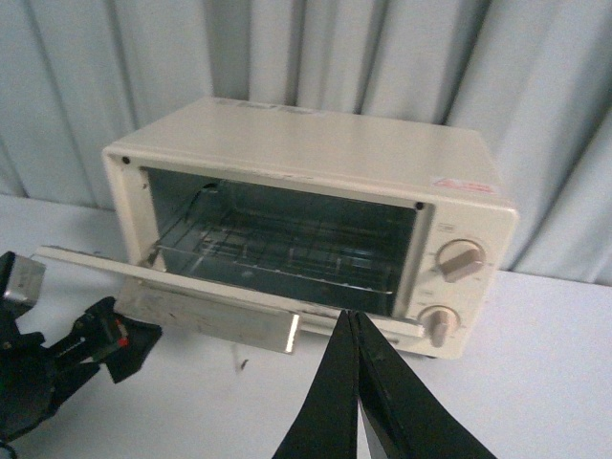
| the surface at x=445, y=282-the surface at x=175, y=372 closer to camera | the surface at x=445, y=282 |
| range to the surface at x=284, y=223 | 537mm |
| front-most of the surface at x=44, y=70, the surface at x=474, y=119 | the surface at x=474, y=119 |
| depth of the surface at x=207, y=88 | 494mm |
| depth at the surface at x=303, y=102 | 472mm |
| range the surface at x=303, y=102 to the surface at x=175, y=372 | 342mm |
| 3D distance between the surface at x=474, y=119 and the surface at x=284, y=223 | 273mm |
